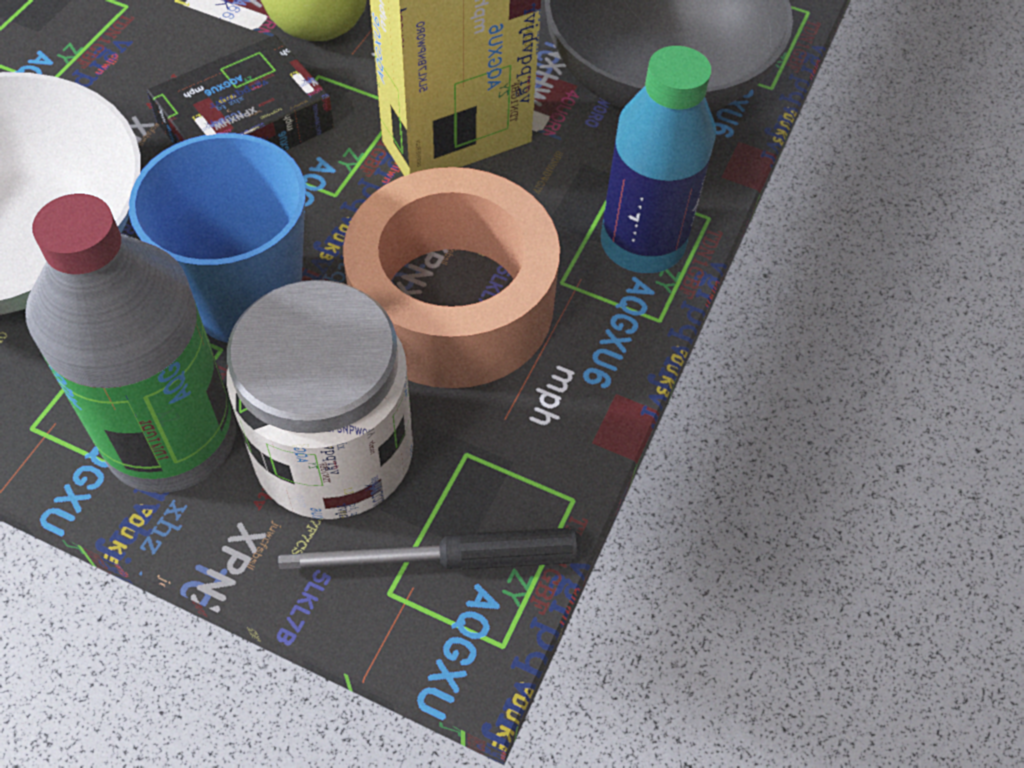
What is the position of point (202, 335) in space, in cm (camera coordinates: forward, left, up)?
(49.0, 13.8, 2.2)

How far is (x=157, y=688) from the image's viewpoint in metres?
1.220

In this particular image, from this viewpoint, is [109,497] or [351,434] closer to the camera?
[351,434]

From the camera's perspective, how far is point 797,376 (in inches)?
57.93

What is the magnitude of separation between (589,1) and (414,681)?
451 mm

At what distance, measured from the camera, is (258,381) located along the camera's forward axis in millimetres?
465

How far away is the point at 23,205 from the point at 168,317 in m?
0.236

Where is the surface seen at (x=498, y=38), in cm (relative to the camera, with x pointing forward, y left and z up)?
(59.4, 0.7, 18.6)

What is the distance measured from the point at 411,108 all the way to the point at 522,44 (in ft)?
0.232

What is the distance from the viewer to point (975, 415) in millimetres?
1449

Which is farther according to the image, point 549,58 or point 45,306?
point 549,58

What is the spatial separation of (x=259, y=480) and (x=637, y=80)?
35.6 cm

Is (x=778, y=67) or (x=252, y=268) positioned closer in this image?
(x=252, y=268)

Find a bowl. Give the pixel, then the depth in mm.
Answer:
[662,24], 731 mm

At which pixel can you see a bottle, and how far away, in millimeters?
[128,348], 446 millimeters

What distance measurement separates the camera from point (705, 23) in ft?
2.377

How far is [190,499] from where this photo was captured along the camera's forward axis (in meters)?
0.541

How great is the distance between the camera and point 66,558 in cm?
129.7

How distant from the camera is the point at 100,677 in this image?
1.224 m
